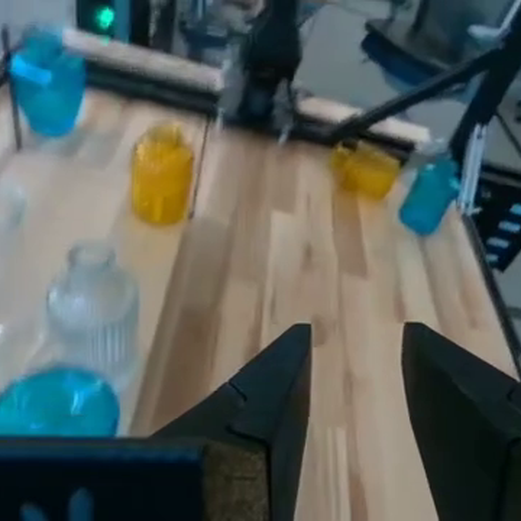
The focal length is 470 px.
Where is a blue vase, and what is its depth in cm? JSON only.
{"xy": [45, 70], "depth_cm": 56.5}
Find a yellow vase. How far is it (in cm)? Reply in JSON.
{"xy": [164, 158], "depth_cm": 46.3}
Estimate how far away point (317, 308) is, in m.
0.548
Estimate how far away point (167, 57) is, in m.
0.896
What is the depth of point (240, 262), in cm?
56.4
